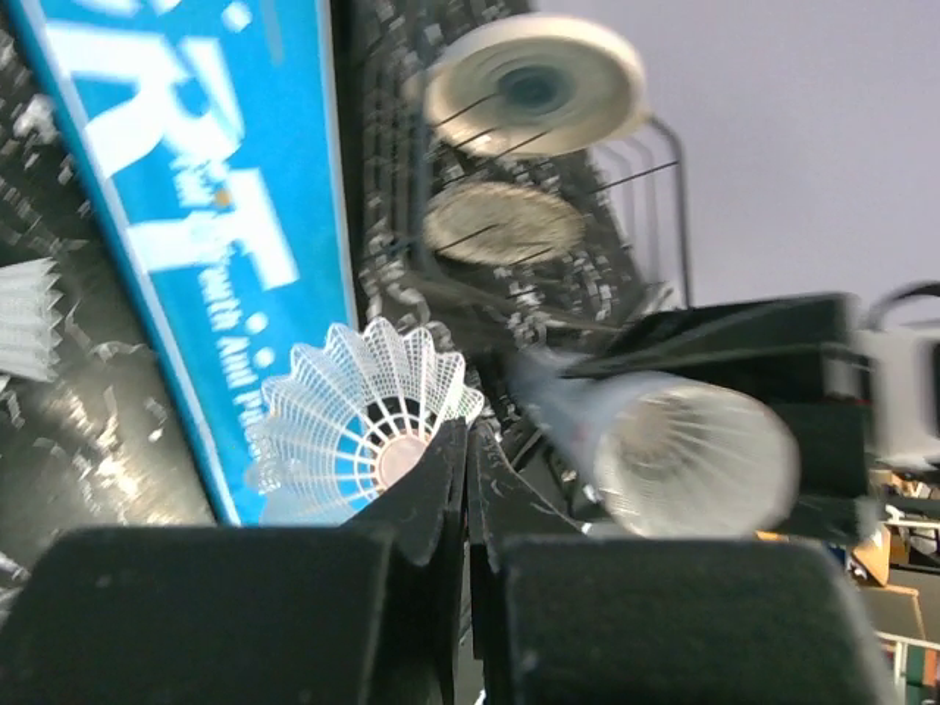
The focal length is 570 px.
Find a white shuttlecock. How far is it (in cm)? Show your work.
Pixel: (31, 319)
Edge pixels: (30, 262), (30, 378)
Size in the image = 378 - 262 = 116 px
True size ~ 6.4 cm
Depth = focal length * true size / size in the image = 570 * 6.4 / 116 = 31.4 cm
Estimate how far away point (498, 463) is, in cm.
10.9
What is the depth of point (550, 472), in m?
0.620
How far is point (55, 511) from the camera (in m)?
0.311
